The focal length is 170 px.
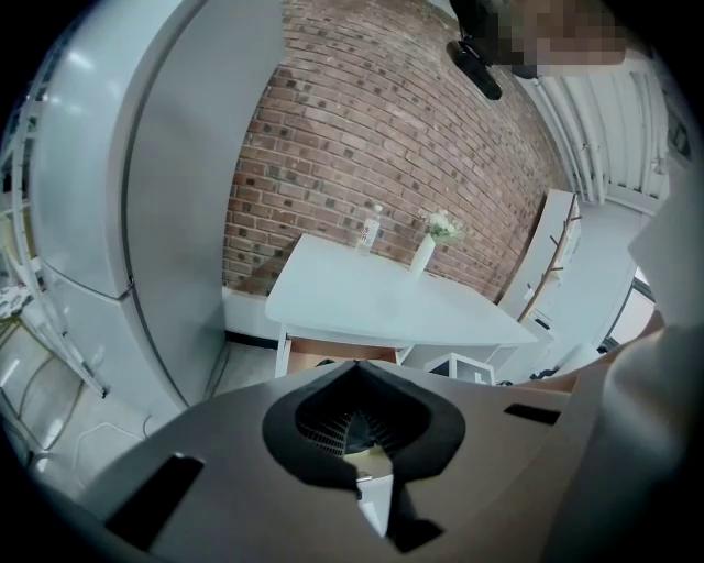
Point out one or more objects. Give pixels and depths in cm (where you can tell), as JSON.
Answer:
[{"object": "grey cabinet", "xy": [165, 199]}, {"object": "vase", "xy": [424, 252], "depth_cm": 74.4}]

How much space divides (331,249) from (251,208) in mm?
407

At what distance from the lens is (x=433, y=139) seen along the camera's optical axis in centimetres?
64.1

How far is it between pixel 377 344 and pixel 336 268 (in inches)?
9.35

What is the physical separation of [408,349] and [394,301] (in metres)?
0.128

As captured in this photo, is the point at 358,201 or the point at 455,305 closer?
the point at 455,305

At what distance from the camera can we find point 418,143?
643 mm

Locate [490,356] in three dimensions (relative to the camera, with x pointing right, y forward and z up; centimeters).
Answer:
(60.5, 58.7, -34.2)

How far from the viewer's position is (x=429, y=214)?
2.706 ft

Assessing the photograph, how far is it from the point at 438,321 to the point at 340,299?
0.268 metres

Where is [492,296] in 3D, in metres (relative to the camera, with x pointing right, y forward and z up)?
(1.294, 1.309, -0.149)

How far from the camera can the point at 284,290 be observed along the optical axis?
11.00 inches

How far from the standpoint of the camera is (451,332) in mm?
368

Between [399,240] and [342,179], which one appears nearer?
[342,179]

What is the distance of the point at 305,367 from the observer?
0.395 meters

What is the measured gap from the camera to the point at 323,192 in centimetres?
67.4

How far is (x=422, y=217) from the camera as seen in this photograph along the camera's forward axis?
2.701 feet

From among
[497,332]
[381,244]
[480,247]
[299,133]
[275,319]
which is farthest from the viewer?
[480,247]
